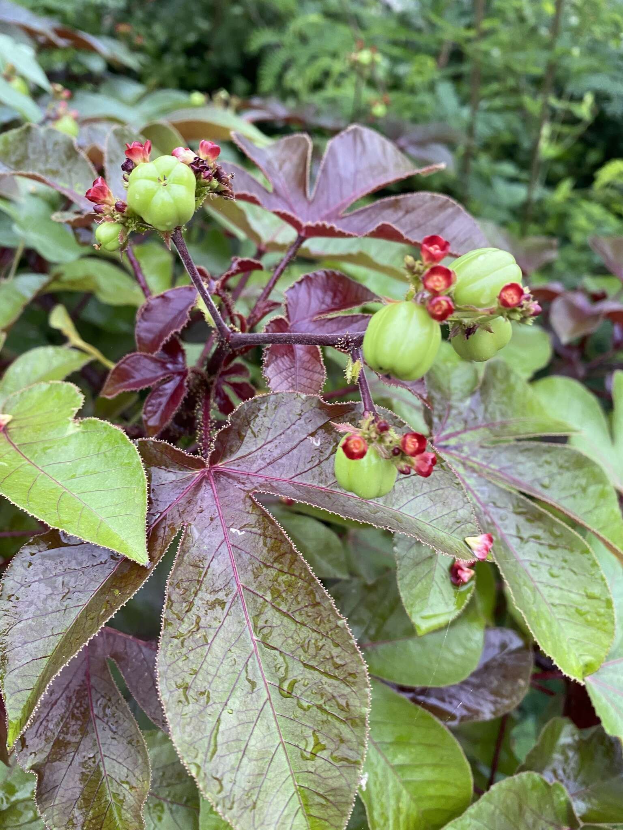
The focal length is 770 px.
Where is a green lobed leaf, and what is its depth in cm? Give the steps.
Position in the image: (523, 520)
Opposite edges: (461, 368), (600, 662)
Size in the image = sqrt((600 - 461)^2 + (662 - 368)^2) = 325 px
Real size: about 6.6 cm
Depth = focal length * real size / size in the image = 770 * 6.6 / 325 = 15.6 cm
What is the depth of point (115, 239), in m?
0.113
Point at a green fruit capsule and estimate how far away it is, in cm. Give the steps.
Position in the image: (402, 341)
Opposite edges: (376, 371), (426, 310)
Size in the image = sqrt((426 - 376)^2 + (371 - 310)^2) = 79 px
Real size: about 1.1 cm
Depth = focal length * real size / size in the image = 770 * 1.1 / 79 = 10.7 cm
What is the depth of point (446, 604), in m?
0.136
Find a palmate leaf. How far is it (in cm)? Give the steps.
Position in the image: (345, 187)
Opposite edges: (223, 164), (485, 239)
Size in the image = sqrt((485 - 223)^2 + (239 - 164)^2) = 273 px
Real size: about 6.3 cm
Depth = focal length * real size / size in the image = 770 * 6.3 / 273 = 17.8 cm
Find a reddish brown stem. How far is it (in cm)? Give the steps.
Position in the image: (272, 281)
Opposite edges: (248, 326), (300, 234)
Size in the image = sqrt((300 - 248)^2 + (326 - 234)^2) = 106 px
Real size: about 2.1 cm
Depth = focal length * real size / size in the image = 770 * 2.1 / 106 = 15.3 cm
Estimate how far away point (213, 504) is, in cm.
12.5
